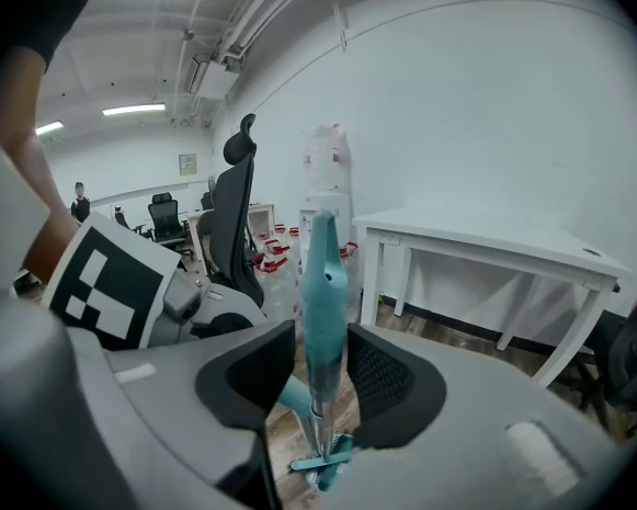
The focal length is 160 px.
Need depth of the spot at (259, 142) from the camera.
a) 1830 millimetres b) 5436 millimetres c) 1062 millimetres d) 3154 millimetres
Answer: a
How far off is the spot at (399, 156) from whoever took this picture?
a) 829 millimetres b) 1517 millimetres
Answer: a
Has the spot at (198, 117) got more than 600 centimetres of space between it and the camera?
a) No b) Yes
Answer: a
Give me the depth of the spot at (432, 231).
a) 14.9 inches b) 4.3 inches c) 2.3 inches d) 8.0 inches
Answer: a
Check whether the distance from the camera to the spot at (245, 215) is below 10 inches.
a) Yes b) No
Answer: b
